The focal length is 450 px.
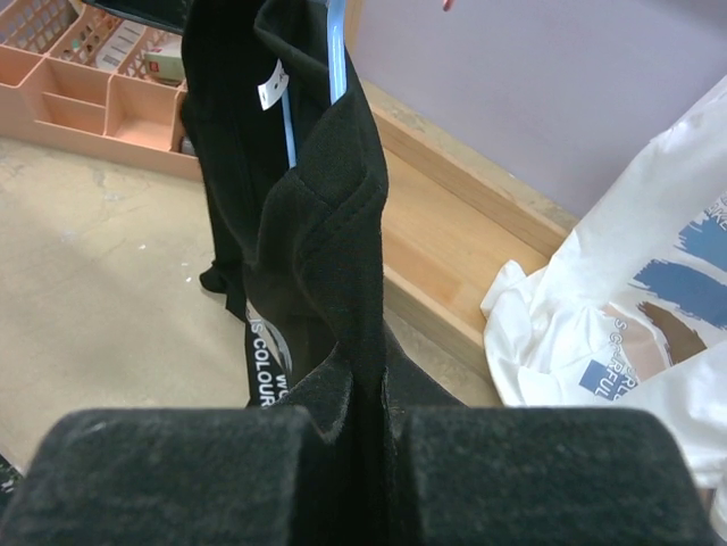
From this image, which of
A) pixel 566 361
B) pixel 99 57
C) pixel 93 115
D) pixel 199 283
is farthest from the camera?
pixel 99 57

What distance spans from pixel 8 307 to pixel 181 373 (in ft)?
0.64

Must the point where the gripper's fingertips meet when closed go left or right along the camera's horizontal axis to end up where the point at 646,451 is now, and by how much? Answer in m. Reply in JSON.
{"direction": "right", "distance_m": 0.021}

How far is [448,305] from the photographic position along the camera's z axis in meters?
0.56

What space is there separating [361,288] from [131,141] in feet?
1.94

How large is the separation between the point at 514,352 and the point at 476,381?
0.07 meters

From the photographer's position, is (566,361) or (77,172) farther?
(77,172)

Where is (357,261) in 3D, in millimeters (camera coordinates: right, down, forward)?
(-3, -4, 102)

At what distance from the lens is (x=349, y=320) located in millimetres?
105

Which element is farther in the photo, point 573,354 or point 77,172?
point 77,172

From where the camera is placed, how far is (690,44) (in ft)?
1.62

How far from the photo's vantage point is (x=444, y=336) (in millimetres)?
517

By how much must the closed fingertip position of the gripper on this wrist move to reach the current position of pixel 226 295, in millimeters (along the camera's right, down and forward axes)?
(-160, 2, 348)

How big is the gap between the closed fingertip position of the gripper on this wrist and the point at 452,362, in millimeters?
402

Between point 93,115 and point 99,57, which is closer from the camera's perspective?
point 93,115

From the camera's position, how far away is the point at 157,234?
538 mm

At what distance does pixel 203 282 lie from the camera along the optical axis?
1.667ft

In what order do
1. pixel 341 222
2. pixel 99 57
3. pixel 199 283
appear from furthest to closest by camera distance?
pixel 99 57, pixel 199 283, pixel 341 222

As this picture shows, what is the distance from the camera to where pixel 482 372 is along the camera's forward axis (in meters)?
0.52

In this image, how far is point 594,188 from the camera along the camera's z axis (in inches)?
25.97

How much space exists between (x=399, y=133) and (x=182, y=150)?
0.988 ft

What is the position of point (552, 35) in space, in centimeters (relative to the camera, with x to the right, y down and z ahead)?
(23.5, -31.4, 57.0)

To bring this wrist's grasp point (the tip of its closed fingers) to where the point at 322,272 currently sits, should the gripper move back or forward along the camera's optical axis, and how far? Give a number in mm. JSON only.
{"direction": "back", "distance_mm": 44}

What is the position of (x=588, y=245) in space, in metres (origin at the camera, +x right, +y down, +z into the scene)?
(0.279, -0.043, 0.568)

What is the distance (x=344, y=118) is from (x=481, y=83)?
643 millimetres

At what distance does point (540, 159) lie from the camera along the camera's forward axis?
68.4 cm

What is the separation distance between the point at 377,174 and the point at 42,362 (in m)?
0.48
